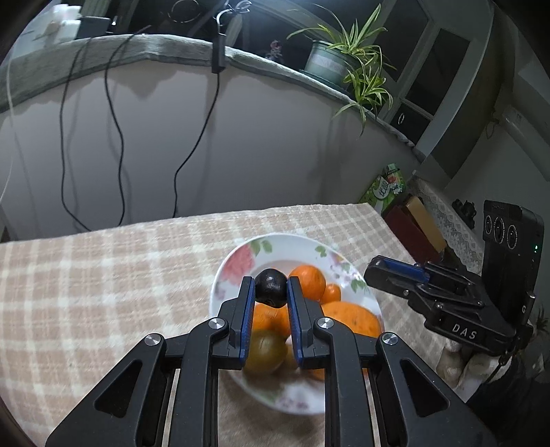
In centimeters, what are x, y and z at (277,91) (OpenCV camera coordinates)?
(1.2, -25.8, 34.0)

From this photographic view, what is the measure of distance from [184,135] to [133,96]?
123mm

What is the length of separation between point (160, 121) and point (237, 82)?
145 mm

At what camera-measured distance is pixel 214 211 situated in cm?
50.6

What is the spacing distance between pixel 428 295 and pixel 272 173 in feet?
1.467

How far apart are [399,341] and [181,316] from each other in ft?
0.528

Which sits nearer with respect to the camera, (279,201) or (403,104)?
(279,201)

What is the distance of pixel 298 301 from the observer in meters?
0.097

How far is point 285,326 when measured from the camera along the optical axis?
14.9 centimetres

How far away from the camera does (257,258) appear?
8.00 inches

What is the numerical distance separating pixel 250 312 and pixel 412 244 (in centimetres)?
86.8

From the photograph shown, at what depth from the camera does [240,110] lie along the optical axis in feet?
1.114

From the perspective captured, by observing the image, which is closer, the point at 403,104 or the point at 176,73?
the point at 176,73

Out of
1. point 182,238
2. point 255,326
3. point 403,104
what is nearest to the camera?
point 255,326

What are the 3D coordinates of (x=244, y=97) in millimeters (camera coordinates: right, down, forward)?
(-47, -232, 323)

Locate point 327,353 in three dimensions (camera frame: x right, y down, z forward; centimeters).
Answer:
(2.1, 4.7, 6.7)

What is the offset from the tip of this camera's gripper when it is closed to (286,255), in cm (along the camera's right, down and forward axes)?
(1.7, -0.6, 9.3)

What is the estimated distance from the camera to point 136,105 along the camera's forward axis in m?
0.237

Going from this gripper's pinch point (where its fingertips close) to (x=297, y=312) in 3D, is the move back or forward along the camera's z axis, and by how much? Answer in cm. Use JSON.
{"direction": "back", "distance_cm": 4.1}

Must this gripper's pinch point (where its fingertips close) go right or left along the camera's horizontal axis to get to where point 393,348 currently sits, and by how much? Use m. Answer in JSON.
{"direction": "right", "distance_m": 0.046}

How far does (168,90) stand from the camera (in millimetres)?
248

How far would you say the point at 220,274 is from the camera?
6.45 inches

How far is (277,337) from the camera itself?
12.6 centimetres

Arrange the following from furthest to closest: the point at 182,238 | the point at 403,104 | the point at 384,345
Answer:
the point at 403,104, the point at 182,238, the point at 384,345

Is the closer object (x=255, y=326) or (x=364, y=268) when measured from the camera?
(x=255, y=326)

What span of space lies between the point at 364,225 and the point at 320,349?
1.203 ft

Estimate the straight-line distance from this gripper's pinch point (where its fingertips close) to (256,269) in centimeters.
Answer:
7.0
